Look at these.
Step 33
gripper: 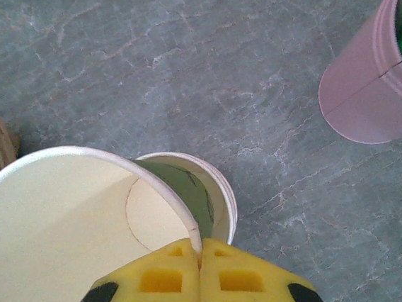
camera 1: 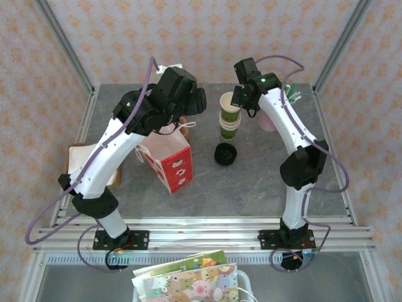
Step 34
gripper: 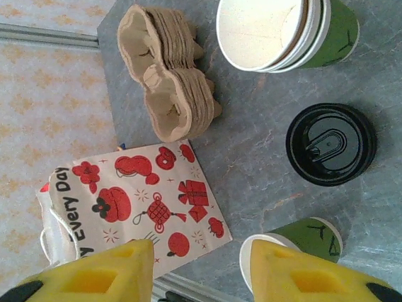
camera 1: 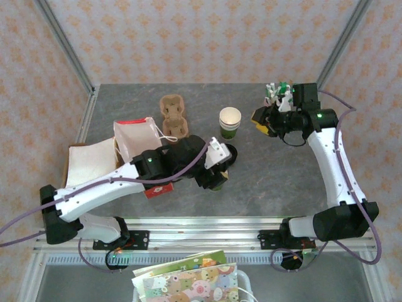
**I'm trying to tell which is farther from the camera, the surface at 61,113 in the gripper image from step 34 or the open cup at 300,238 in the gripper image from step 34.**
surface at 61,113 in the gripper image from step 34

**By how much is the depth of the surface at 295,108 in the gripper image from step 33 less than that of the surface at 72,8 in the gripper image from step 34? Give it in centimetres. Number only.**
40.1

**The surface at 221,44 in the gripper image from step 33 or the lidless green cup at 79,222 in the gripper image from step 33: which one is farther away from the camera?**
surface at 221,44 in the gripper image from step 33

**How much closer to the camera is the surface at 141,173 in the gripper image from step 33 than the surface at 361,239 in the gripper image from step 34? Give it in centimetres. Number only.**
24.1

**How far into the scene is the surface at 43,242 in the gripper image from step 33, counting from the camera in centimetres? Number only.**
12.3

